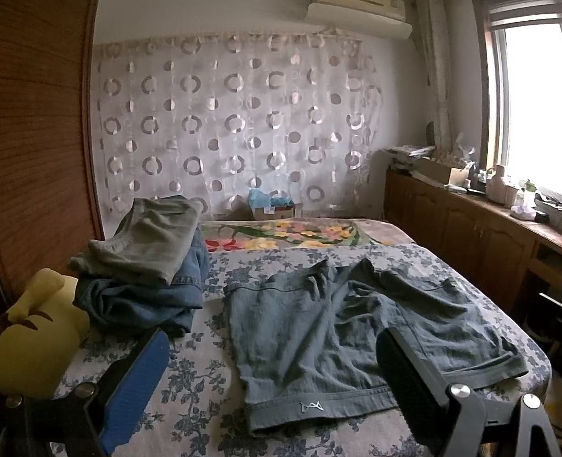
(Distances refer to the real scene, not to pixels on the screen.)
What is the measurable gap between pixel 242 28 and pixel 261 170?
114.5 cm

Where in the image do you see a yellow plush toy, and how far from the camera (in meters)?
(35,340), 0.352 meters

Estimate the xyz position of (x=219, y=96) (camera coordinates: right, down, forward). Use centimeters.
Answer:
(-43.2, -97.0, 189.8)

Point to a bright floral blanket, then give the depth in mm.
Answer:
(288, 234), 1426 mm

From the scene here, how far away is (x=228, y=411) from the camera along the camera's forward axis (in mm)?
233

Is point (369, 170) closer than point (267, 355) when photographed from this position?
No

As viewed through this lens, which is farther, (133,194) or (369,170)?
(369,170)

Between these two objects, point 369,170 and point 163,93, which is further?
point 369,170

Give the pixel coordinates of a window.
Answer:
[555, 109]

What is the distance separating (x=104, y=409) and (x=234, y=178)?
7.015 feet

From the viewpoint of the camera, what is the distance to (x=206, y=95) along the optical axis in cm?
187.3

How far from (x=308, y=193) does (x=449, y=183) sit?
3.607 feet

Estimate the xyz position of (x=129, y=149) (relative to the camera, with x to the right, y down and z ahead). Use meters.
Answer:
(-1.113, -0.616, 1.866)

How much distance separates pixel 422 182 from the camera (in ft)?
6.29

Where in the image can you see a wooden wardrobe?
(30, 132)

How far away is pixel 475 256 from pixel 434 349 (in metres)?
1.51

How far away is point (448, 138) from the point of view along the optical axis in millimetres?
1981

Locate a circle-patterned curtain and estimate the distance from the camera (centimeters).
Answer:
(233, 123), 198.7 centimeters

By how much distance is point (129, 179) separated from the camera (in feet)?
6.36

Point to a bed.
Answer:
[168, 409]

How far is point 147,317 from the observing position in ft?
0.97

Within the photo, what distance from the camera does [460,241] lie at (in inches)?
61.50

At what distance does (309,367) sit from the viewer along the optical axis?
0.28 metres
